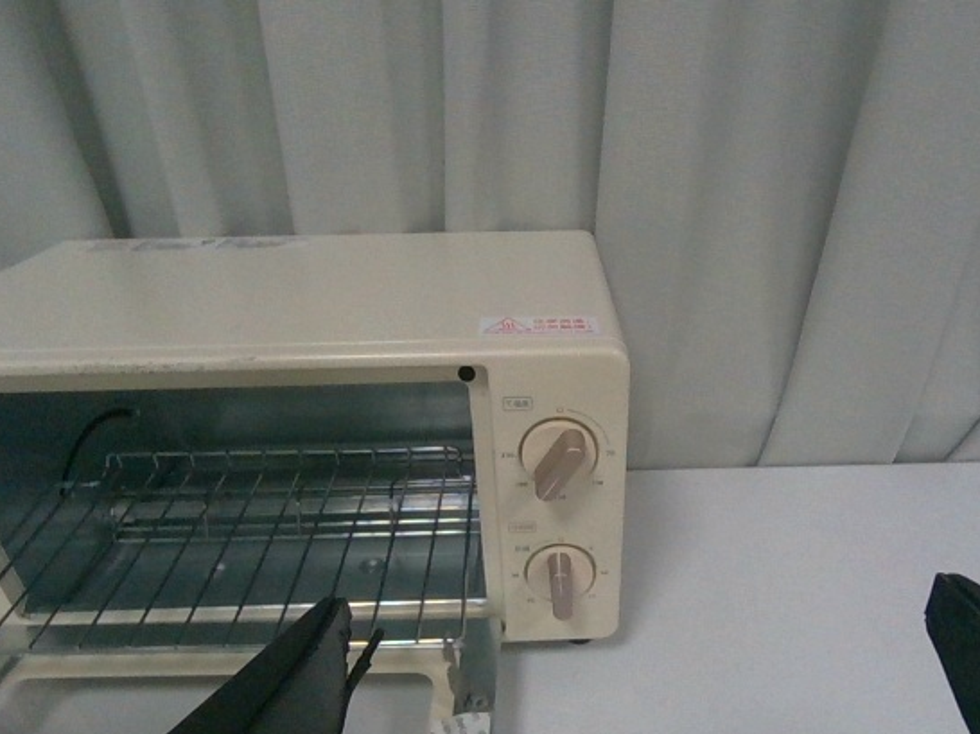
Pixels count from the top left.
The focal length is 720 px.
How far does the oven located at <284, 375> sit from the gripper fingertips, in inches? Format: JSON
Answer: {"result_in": 9.7}
